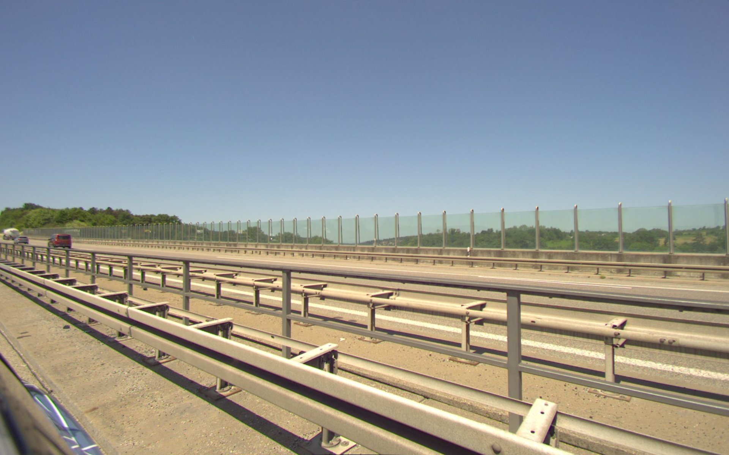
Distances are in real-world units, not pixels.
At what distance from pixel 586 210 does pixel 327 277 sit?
14.5 m

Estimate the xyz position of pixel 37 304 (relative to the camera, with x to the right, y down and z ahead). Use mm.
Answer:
(-6679, 1582, 7883)

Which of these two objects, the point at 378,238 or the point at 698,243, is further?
the point at 378,238

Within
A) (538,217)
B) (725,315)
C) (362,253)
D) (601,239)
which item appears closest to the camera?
(725,315)

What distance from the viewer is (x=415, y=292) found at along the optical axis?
37.2ft

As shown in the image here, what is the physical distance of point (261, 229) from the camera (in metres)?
40.4

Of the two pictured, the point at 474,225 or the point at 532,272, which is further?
the point at 474,225

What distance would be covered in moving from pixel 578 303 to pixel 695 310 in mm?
2409

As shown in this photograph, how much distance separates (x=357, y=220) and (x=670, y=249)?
19753mm

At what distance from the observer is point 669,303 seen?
9.92 meters

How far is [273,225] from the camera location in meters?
38.5

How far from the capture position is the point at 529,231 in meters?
22.0

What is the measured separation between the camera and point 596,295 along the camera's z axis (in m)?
11.4

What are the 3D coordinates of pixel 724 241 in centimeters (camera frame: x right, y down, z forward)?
(1618, 65, 1676)

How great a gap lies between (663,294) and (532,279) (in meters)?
5.85

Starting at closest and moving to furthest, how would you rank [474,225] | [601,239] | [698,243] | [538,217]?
[698,243] → [601,239] → [538,217] → [474,225]

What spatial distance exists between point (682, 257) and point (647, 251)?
53.1 inches

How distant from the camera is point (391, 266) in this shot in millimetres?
26290

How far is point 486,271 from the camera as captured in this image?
2179 centimetres

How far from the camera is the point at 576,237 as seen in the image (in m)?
20.5

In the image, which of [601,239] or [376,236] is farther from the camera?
[376,236]

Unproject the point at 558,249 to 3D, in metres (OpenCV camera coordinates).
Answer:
(11.19, 1.28, 21.24)

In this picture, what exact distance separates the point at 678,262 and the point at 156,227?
6193 cm
